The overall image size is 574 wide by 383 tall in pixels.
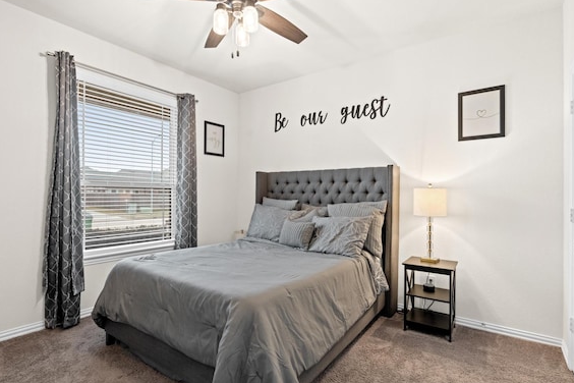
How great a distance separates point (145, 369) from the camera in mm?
2151

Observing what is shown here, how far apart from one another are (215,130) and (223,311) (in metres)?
3.20

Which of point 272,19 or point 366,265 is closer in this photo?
point 272,19

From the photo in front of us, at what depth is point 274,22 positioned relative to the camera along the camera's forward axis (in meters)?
2.30

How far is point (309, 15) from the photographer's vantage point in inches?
109

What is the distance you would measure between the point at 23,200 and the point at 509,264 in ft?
14.0

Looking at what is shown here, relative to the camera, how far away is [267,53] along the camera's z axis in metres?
3.48

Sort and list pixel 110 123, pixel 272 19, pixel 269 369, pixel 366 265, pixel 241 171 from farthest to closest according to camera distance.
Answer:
1. pixel 241 171
2. pixel 110 123
3. pixel 366 265
4. pixel 272 19
5. pixel 269 369

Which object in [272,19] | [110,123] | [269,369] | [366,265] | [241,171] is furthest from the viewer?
[241,171]

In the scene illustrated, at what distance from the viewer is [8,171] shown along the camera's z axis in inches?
102

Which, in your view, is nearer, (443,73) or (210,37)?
(210,37)

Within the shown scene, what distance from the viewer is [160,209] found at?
3.90 metres

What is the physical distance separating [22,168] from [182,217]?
63.3 inches

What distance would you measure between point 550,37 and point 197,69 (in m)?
3.55

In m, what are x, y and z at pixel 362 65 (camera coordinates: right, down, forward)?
(0.87, -1.45, 3.66)

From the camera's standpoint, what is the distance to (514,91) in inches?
109

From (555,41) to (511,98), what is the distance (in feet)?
1.68

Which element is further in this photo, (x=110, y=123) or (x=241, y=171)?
(x=241, y=171)

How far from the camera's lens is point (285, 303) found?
177cm

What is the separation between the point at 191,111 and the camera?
3935mm

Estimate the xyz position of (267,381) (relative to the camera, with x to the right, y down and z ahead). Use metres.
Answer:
(-0.09, 0.90, 1.47)

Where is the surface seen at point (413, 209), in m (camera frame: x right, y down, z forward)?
(1.19, 0.17, 2.97)

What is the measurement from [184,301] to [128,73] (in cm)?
273
